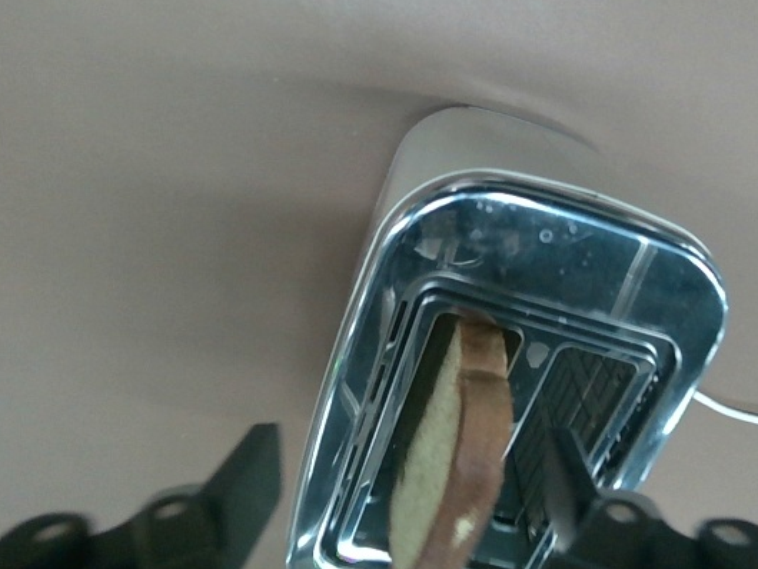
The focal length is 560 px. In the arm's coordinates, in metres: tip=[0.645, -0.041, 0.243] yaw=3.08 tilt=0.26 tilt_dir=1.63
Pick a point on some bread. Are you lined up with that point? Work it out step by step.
Bread: pixel (455, 461)
Spot straight below the gripper: (420, 338)
Gap right in the picture: about 0.012 m
Gap up in the picture: about -0.012 m
Picture right, in the arm's axes = (cos(yaw), sin(yaw)) = (cos(3.08), sin(3.08)) = (-0.998, 0.062)
Picture up, in the arm's axes = (-sin(yaw), cos(yaw)) = (-0.062, -0.998)
Move = gap right * picture right + gap up * picture up = 0.012 * (-0.998, 0.062) + (-0.012) * (-0.062, -0.998) = (-0.011, 0.013) m
Goal = tip + move = (0.645, -0.041) + (-0.011, 0.013) = (0.634, -0.028) m
Length of the move = sqrt((-0.011)^2 + 0.013^2) = 0.017 m
Lined up (within 0.02 m)? 0.017 < 0.02, so yes
